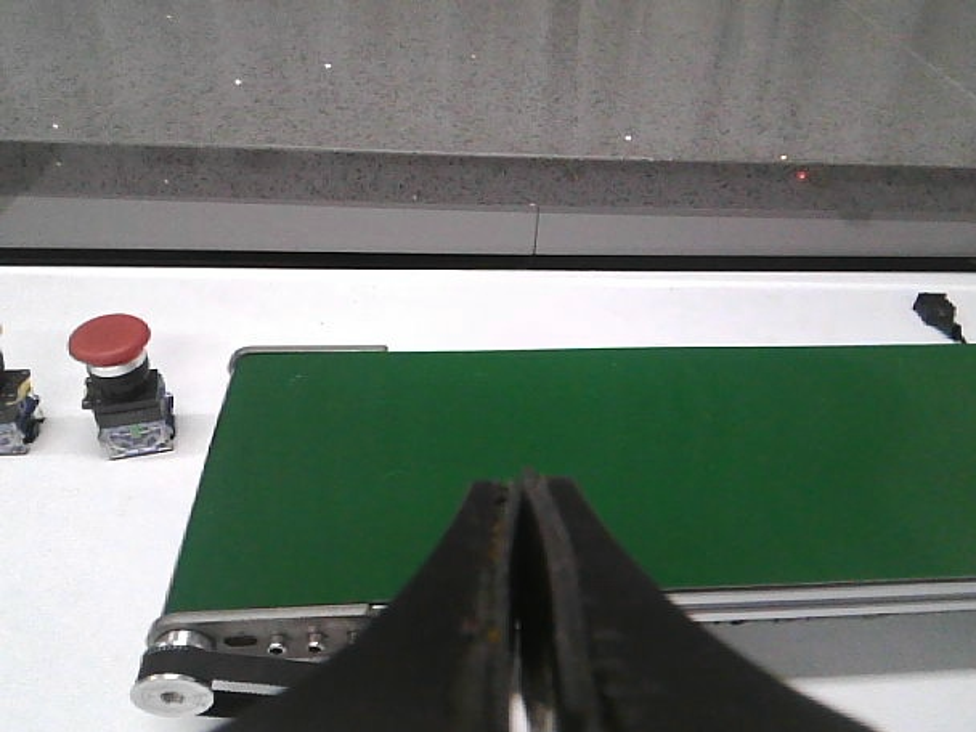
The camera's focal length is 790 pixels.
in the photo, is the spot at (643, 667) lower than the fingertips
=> Yes.
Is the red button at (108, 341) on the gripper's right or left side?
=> Hmm, left.
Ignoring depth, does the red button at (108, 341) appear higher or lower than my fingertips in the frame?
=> The red button at (108, 341) is higher in the frame.
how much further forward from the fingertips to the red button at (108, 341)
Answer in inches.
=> 11 inches from the fingertips.
